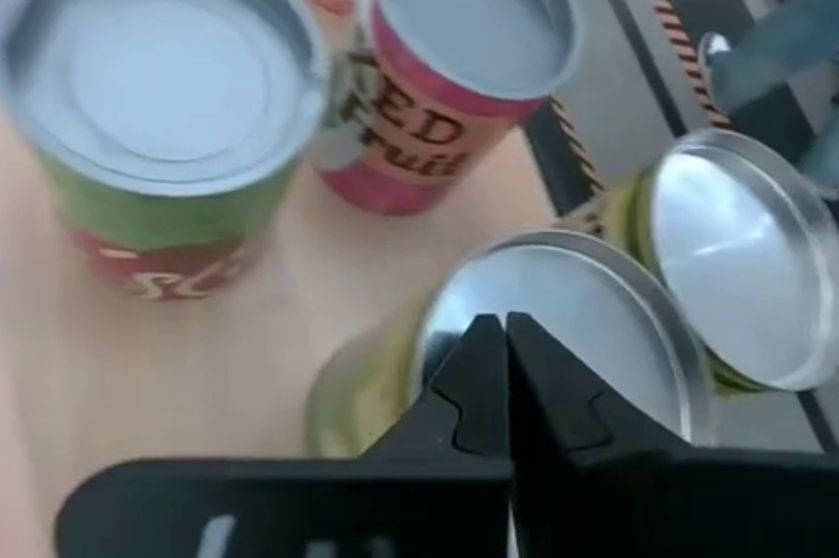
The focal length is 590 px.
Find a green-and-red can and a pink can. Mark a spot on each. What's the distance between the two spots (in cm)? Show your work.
Green-and-red can: at (149, 95), depth ≈ 12.0 cm
Pink can: at (448, 40), depth ≈ 15.2 cm
Difference across the image ≈ 6.6 cm
Depth difference = 15.2 - 12.0 = 3.2 cm
Straight-line distance = √(difference across the image² + depth difference²) = √(6.6² + 3.2²) = 7.3 cm
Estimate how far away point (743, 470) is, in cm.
3.6
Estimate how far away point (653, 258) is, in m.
0.13
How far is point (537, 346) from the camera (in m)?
0.09
